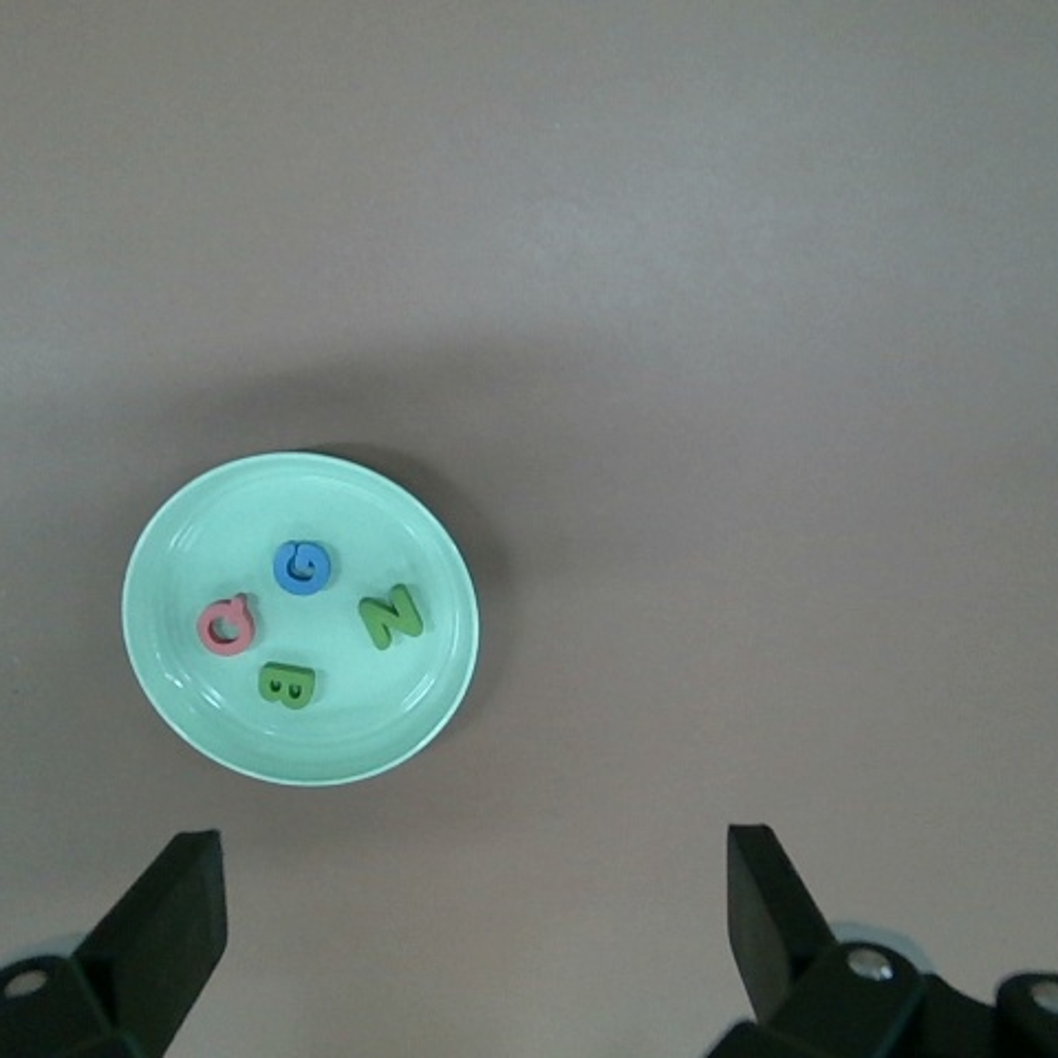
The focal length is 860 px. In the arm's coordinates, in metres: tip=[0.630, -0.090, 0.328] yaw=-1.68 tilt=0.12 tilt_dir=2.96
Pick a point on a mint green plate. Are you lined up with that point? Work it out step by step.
Mint green plate: pixel (378, 706)
Going straight down, the gripper lands at: (512, 499)
Offset right in the picture ≈ -0.081 m
Offset up in the picture ≈ -0.124 m
Picture right, in the arm's axes = (cos(yaw), sin(yaw)) = (cos(-1.68), sin(-1.68)) = (-0.109, -0.994)
Picture up, in the arm's axes = (-sin(yaw), cos(yaw)) = (0.994, -0.109)
Move = offset right * picture right + offset up * picture up = -0.081 * (-0.109, -0.994) + (-0.124) * (0.994, -0.109) = (-0.114, 0.094) m
Goal = tip + move = (0.630, -0.090) + (-0.114, 0.094) = (0.516, 0.004) m
Length of the move = sqrt((-0.114)^2 + 0.094^2) = 0.148 m
Lined up (within 0.02 m)? 0.148 >= 0.02, so no
